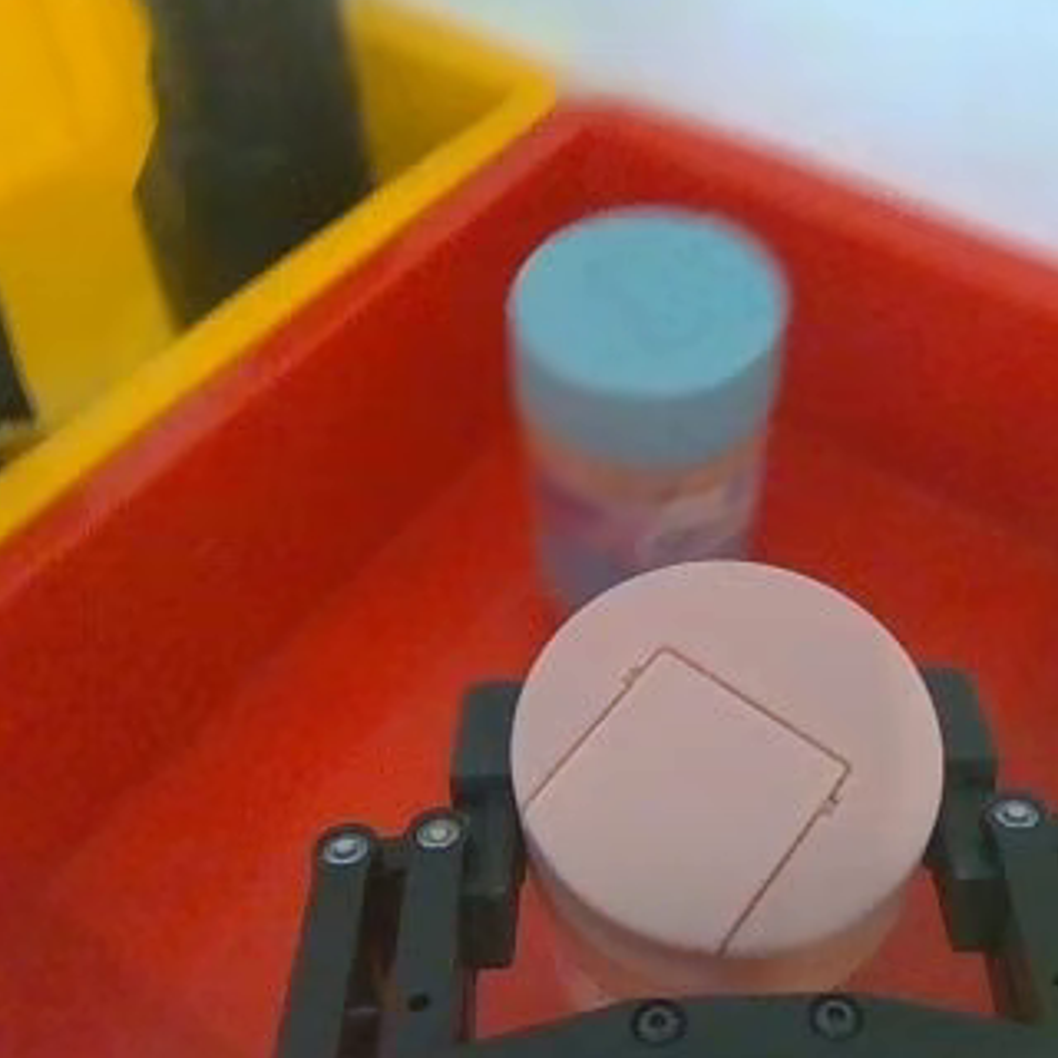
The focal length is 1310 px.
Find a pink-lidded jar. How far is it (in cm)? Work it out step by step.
Pixel: (729, 798)
Endpoints: (521, 701), (931, 831)
Size in the image = √((931 − 521)² + (831 − 701)²) = 430 px
Actual size ≈ 5.1 cm
Distance = focal length × actual size / size in the image = 1310 × 5.1 / 430 = 15.5 cm
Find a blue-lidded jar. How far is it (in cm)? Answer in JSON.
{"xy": [646, 398], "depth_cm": 21.9}
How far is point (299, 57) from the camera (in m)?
0.262
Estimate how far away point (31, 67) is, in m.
0.363
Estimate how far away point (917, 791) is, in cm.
15.2
